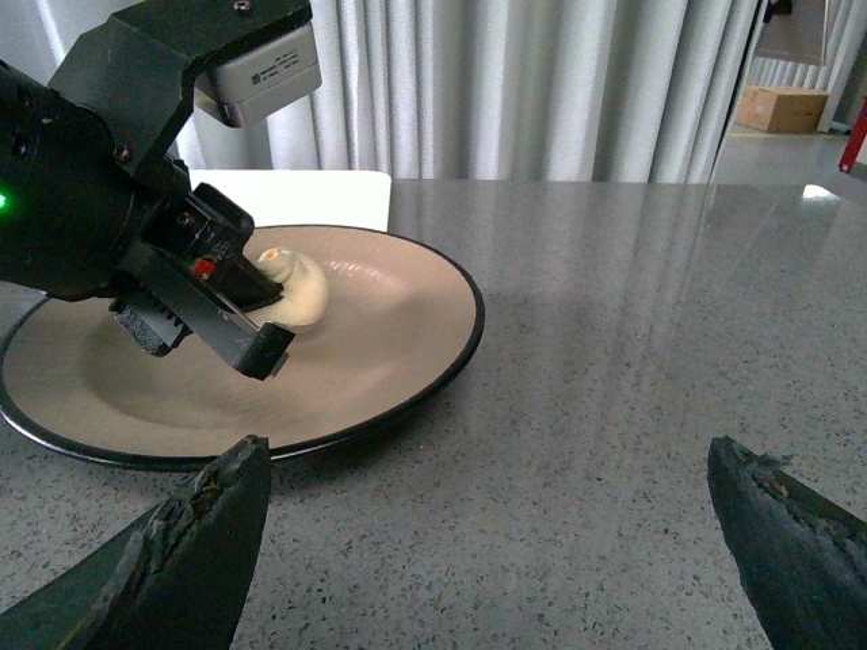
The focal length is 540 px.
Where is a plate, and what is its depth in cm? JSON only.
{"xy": [398, 331], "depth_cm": 30.1}
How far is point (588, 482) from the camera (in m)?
0.23
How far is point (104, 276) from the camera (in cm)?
18.4
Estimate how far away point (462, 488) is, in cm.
23.2
